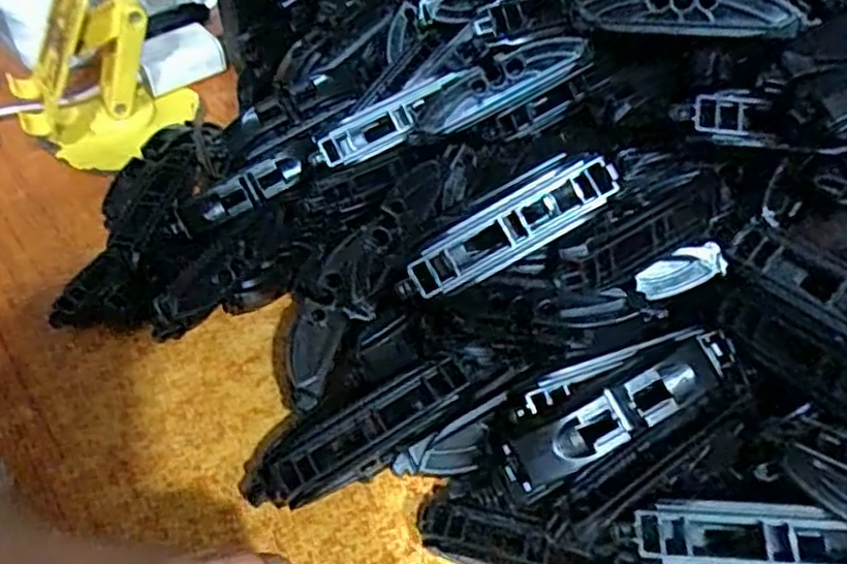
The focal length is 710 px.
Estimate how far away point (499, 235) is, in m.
0.23
